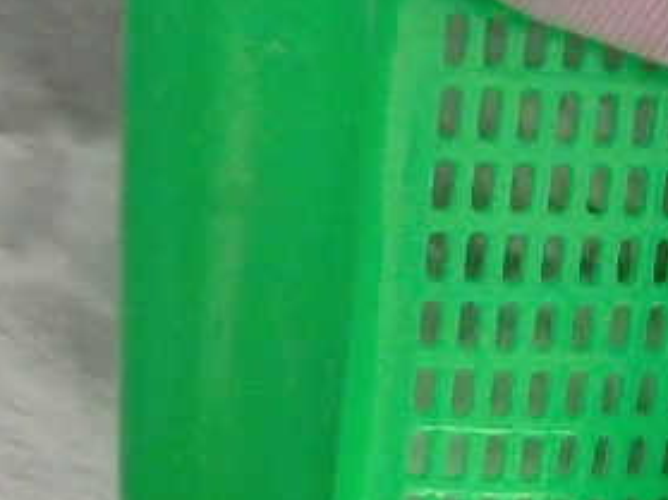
distance camera the spot at pixel <29, 245>
Tell me briefly.
=> Its depth is about 17.1cm.
what is distance between the spot at pixel <17, 252> and the spot at pixel <616, 293>
Tell me briefly.
=> 10.6cm or so.
How far is the spot at pixel <13, 250> from me, looking through this camera? Tell me briefly.
=> 17.1cm, roughly.
